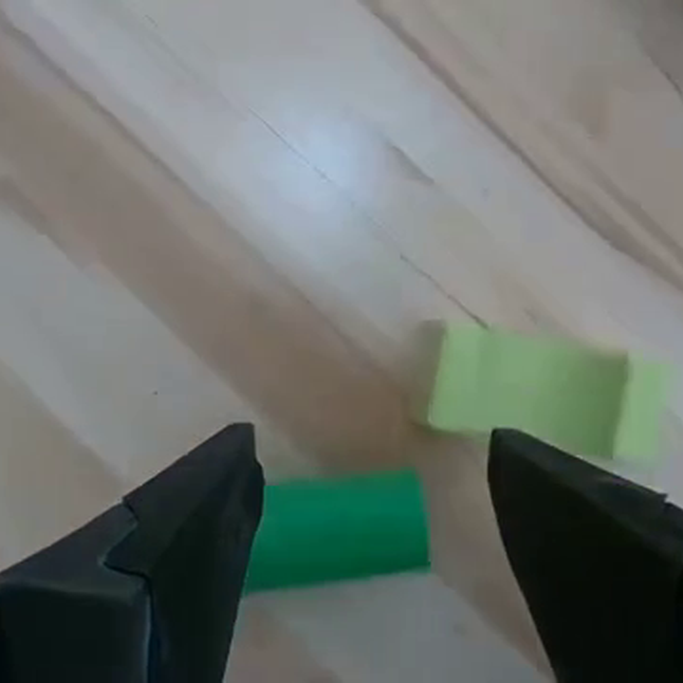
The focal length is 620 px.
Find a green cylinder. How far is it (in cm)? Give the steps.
Location: (334, 528)
Opposite edges: (327, 481), (338, 579)
Apparent size = sqrt((338 - 327)**2 + (579 - 481)**2) = 99 px
Actual size ~ 2.6 cm
Depth = focal length * actual size / apparent size = 620 * 2.6 / 99 = 16.3 cm
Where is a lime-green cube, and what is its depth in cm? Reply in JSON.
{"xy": [545, 395], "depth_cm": 16.2}
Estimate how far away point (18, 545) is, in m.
0.186
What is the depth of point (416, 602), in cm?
18.8
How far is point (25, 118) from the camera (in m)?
0.185
